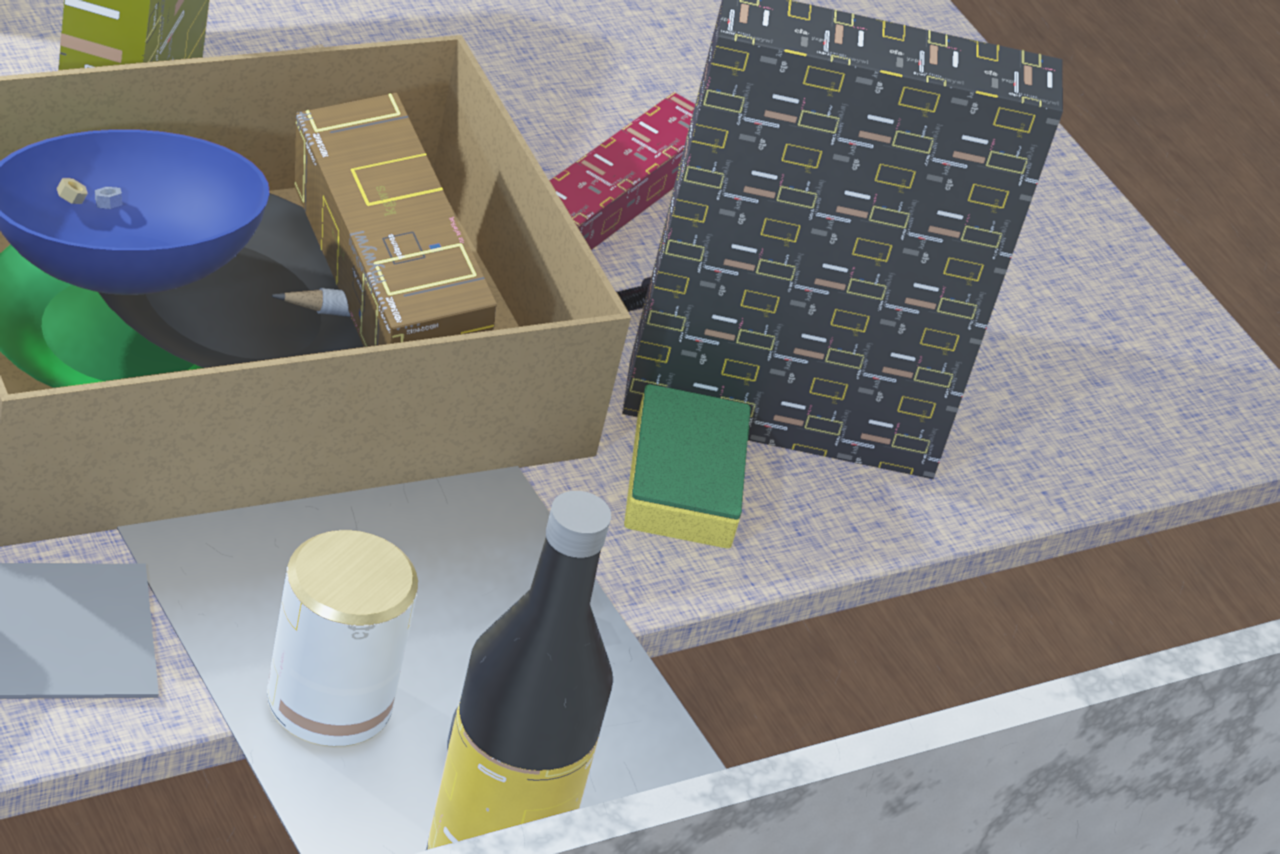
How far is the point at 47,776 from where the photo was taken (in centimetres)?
175.8

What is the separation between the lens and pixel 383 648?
176.2 centimetres

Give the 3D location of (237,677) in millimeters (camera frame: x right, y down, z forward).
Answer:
(-236, 147, 1837)

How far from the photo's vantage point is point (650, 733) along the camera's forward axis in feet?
6.128

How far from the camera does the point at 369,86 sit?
2147 mm

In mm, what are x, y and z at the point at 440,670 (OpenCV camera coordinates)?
(-119, 145, 1873)

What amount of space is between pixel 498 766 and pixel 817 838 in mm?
189

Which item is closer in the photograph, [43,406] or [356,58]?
[43,406]

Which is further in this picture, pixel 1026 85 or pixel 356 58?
pixel 356 58

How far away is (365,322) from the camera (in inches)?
78.81

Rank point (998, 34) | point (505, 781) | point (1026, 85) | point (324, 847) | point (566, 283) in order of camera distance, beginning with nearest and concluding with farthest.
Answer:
point (505, 781)
point (324, 847)
point (1026, 85)
point (566, 283)
point (998, 34)

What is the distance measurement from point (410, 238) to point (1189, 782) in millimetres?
623

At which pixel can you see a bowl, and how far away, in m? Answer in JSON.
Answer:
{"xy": [151, 212], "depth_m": 2.016}

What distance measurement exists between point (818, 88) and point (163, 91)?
462mm

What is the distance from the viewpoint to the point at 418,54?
7.037 ft

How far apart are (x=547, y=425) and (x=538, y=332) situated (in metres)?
0.085

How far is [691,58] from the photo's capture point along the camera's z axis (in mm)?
2399

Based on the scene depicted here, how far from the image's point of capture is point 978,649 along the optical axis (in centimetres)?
294.5
